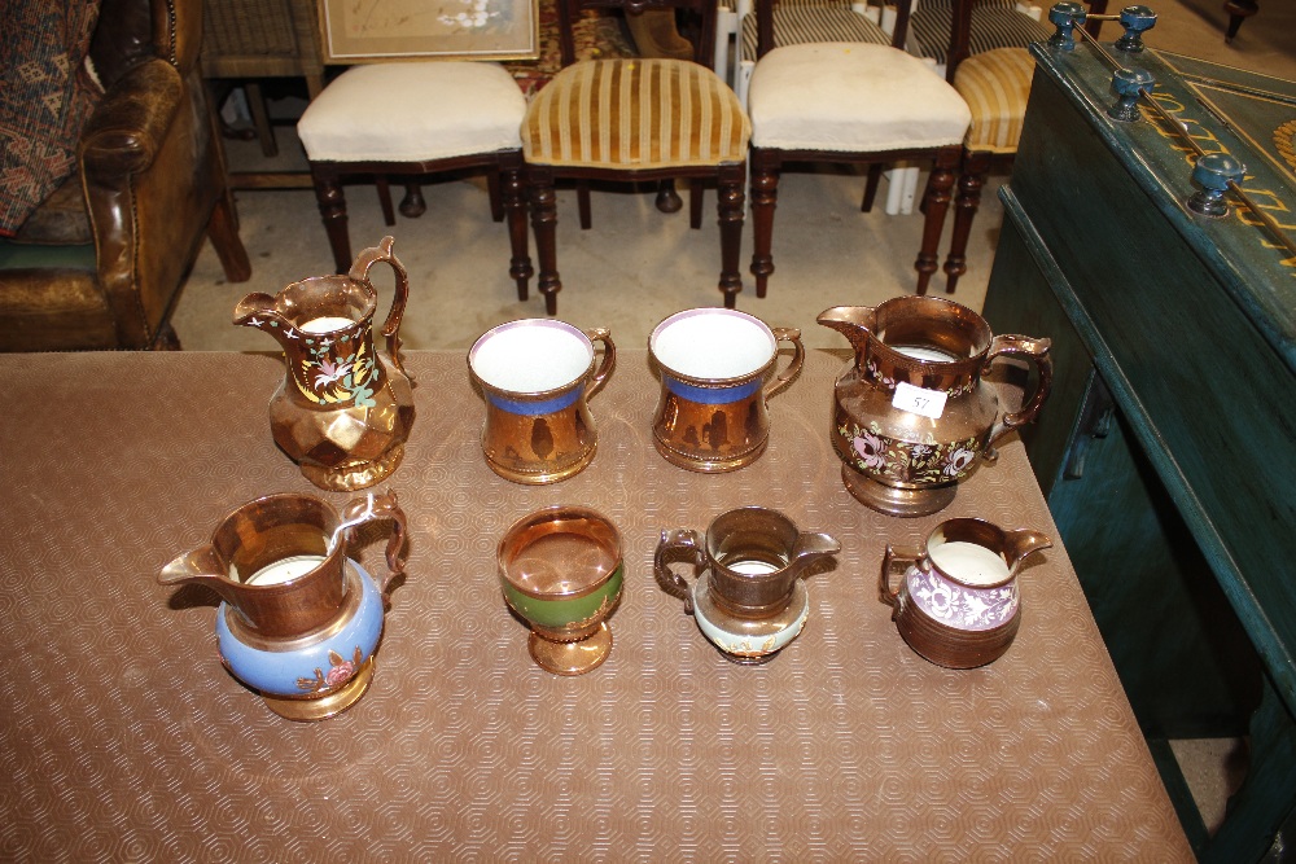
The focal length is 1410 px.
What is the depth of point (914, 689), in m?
0.988
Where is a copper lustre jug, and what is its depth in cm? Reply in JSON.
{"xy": [338, 375], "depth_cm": 106.9}
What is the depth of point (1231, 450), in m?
1.051
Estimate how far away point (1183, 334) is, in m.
1.119
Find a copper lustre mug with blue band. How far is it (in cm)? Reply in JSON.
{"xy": [539, 397], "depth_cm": 106.6}
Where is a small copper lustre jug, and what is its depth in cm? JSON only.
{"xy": [920, 400], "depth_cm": 104.8}
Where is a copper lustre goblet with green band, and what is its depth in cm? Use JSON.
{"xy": [563, 584], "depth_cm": 99.8}
